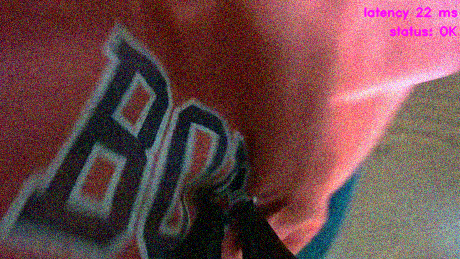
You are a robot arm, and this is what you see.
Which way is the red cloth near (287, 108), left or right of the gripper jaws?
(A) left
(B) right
B
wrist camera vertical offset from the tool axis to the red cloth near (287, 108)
up 0.9 cm
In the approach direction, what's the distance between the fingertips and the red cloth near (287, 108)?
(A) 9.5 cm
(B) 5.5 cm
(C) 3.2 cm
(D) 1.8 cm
A
